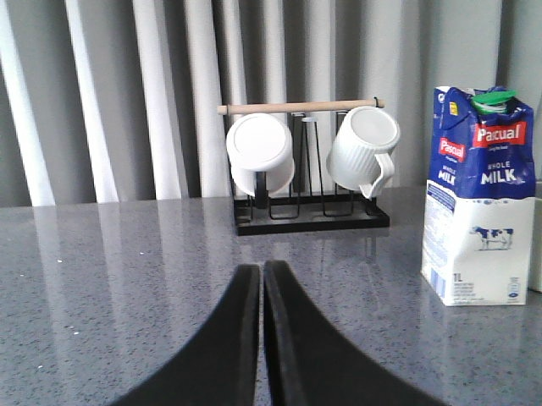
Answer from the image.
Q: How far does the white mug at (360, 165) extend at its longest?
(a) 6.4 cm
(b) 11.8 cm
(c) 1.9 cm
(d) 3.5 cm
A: b
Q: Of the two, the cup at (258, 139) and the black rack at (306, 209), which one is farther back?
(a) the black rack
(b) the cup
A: a
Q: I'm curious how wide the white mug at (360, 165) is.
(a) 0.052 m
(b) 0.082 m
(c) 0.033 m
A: b
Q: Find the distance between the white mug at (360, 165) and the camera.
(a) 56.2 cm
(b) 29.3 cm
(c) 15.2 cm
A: a
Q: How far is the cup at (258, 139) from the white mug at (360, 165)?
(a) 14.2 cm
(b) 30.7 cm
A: a
